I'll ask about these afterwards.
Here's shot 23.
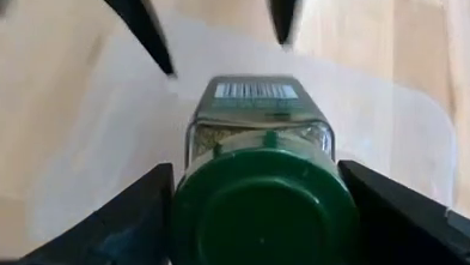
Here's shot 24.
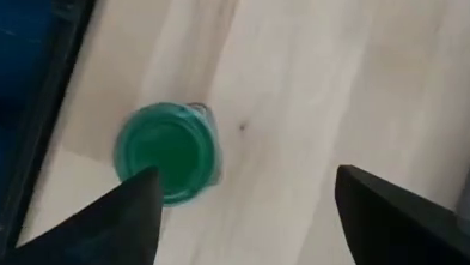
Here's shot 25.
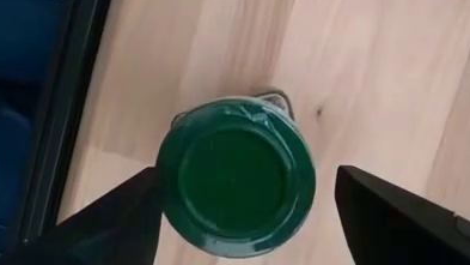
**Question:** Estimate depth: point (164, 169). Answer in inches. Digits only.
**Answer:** 4.0

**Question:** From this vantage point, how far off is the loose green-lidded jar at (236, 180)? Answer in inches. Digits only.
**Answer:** 3.9

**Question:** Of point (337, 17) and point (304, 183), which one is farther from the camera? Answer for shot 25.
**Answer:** point (337, 17)

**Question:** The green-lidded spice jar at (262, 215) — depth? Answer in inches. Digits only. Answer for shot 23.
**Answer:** 3.3

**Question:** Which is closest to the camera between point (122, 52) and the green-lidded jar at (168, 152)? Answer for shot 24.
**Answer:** green-lidded jar at (168, 152)

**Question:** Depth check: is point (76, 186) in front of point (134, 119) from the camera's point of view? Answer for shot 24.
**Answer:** no

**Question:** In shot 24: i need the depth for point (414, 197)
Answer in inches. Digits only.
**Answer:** 3.4

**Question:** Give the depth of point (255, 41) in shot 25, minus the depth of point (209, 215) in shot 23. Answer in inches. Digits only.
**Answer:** 4.9

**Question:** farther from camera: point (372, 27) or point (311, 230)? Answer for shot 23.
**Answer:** point (372, 27)

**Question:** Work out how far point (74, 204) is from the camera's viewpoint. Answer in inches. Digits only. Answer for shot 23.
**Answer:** 10.0

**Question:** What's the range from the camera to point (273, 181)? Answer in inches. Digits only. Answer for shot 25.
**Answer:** 3.9

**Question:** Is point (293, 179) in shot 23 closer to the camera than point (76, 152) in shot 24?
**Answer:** yes

